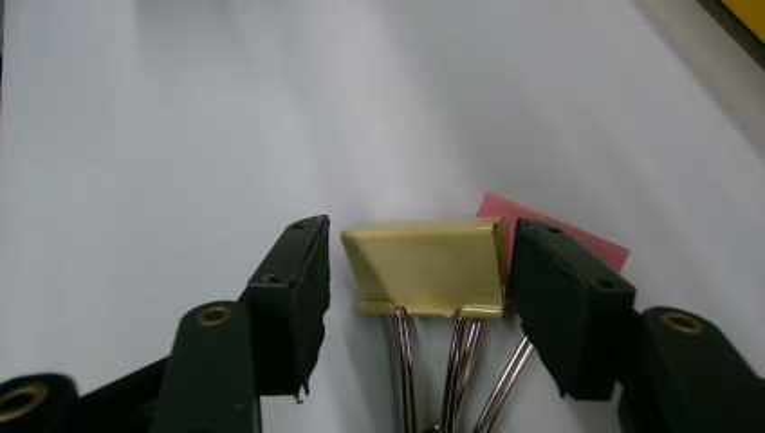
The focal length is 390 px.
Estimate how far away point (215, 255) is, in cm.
13.1
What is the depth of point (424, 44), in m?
0.164
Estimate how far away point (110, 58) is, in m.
0.166
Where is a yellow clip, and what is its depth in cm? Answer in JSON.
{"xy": [426, 264], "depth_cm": 8.7}
